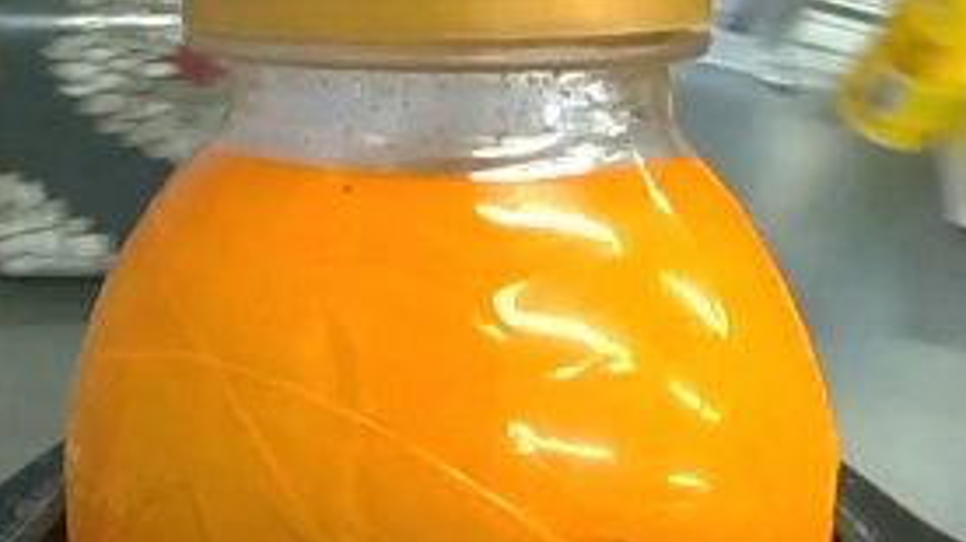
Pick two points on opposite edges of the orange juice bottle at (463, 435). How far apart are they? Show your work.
True size: about 5.6 cm
Opposite edges: (71, 435), (831, 435)
Size in pixels = 831 - 71 = 760 px
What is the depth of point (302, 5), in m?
0.09
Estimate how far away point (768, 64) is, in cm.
87.6
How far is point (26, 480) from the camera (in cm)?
12.2
